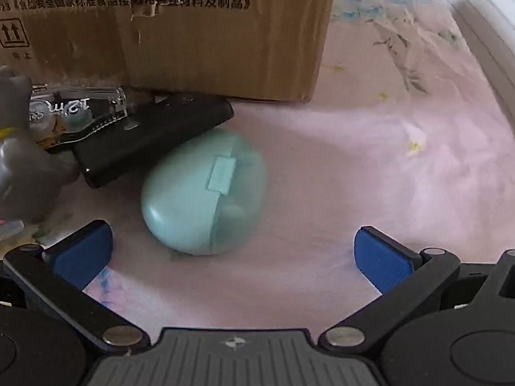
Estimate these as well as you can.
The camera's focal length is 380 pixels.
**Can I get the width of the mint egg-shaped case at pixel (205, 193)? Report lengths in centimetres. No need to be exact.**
5 cm

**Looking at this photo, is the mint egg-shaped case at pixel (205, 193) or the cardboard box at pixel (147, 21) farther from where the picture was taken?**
The cardboard box

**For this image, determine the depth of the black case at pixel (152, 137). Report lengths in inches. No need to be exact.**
6 in

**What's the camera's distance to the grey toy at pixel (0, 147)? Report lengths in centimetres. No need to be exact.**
12 cm

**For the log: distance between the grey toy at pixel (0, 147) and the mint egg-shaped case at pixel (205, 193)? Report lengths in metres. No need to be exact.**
0.08 m

